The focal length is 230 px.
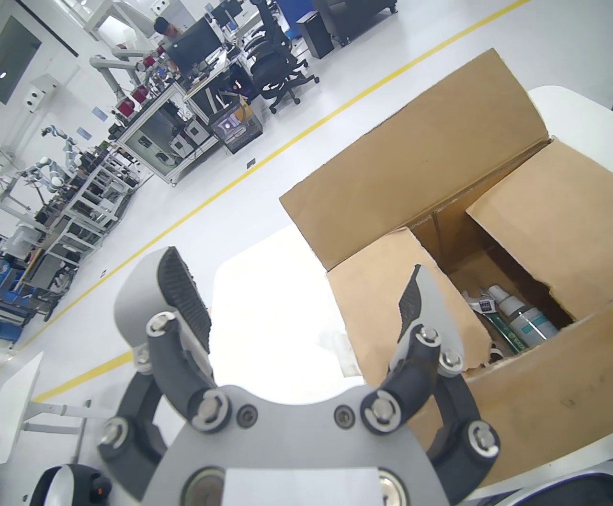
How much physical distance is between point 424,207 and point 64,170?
5641 mm

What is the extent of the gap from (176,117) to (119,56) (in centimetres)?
97.5

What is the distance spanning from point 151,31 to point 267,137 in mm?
5158

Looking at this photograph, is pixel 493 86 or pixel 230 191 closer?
pixel 493 86

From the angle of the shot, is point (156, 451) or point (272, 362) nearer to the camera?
point (156, 451)

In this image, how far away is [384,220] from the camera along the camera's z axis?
0.303m

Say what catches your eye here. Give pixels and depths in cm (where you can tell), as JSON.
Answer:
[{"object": "wrench", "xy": [482, 309], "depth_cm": 32.9}, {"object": "clear bottle", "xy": [520, 319]}]

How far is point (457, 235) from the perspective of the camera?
32.3cm

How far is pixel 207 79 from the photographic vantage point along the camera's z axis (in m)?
2.450

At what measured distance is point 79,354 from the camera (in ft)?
7.670

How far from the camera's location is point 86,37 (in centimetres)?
442.0

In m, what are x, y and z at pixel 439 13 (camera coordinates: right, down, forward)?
(1.394, -2.401, 2.026)

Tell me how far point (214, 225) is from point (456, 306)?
7.216 feet

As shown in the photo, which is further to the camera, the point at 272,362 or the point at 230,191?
the point at 230,191

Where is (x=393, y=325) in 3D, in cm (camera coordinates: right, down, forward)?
(10.0, 7.4, 24.0)

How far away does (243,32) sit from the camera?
3.655 m

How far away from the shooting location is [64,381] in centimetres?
222.6

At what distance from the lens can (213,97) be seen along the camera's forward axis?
102.60 inches
